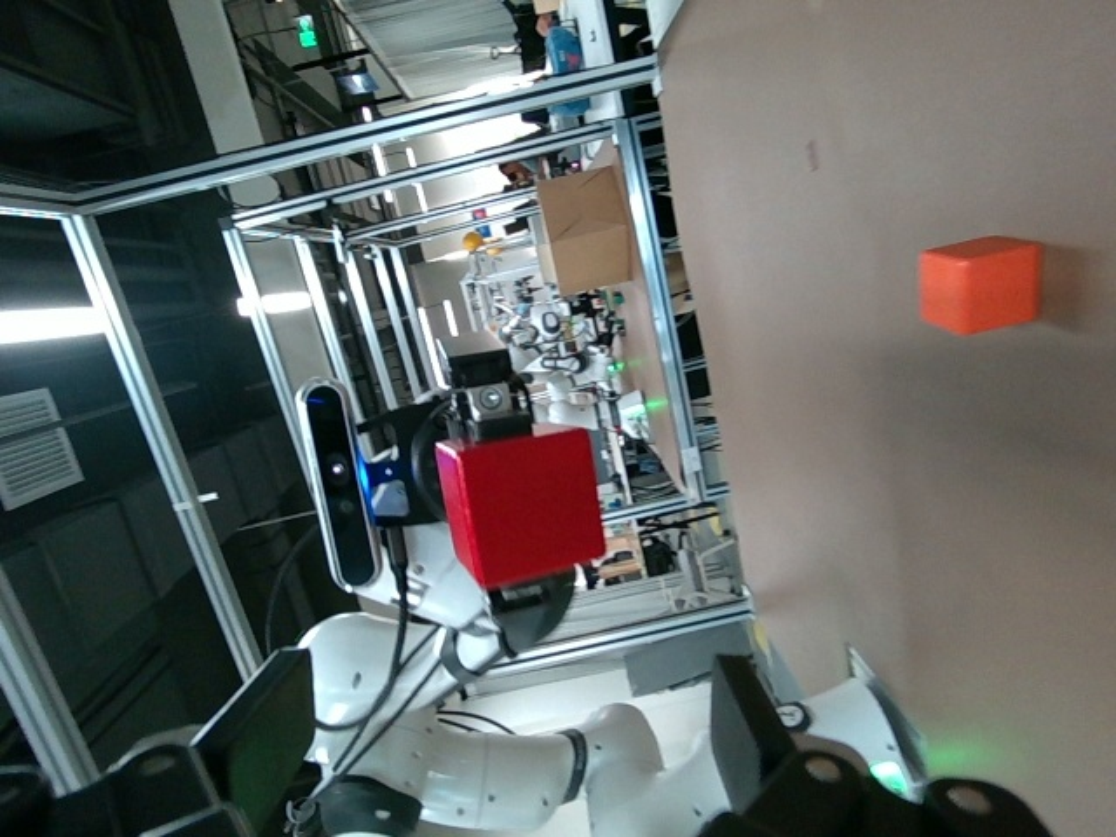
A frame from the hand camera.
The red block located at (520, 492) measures 63 millimeters across.
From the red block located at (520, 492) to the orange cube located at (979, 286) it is 326 millimeters.
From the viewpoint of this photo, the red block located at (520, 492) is 277 millimeters away.
